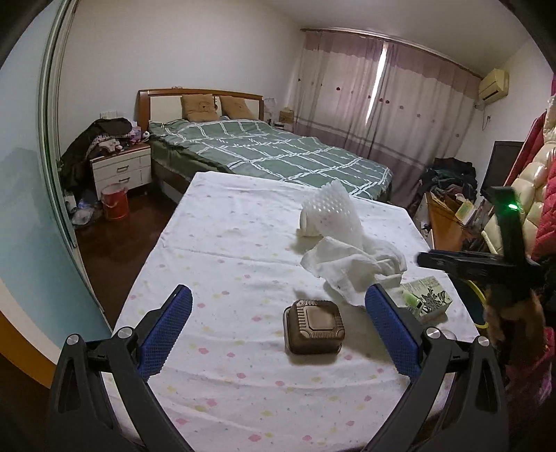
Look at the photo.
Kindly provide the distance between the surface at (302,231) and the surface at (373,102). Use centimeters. Somewhere around 315.0 cm.
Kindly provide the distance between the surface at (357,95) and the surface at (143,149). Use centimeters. Somewhere around 295.9 cm.
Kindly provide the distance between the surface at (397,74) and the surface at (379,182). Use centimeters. Somewhere around 217.6 cm.
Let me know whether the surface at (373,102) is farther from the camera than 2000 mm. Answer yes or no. Yes.
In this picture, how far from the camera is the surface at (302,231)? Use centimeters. Estimated at 41.7 cm.
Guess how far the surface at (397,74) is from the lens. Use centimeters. About 211.7 cm from the camera.
